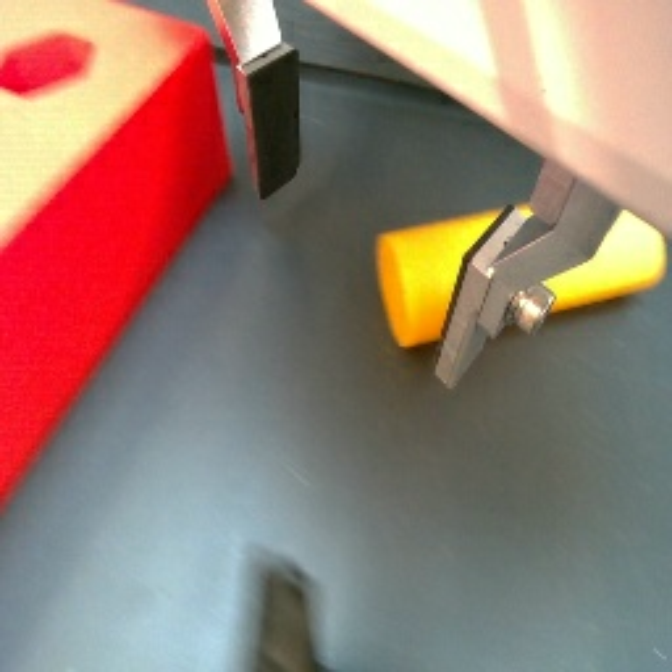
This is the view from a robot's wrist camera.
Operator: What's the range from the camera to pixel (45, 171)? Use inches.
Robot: Roughly 4.6 inches.
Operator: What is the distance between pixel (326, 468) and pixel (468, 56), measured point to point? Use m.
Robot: That's roughly 0.093 meters.
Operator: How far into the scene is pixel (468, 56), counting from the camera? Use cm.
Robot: Somewhere near 7.1 centimeters.
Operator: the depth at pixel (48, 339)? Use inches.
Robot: It's 4.9 inches away.
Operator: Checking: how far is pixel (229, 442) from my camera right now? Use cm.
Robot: 13.4 centimeters or so.
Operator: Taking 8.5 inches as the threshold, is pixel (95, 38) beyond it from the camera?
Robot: no
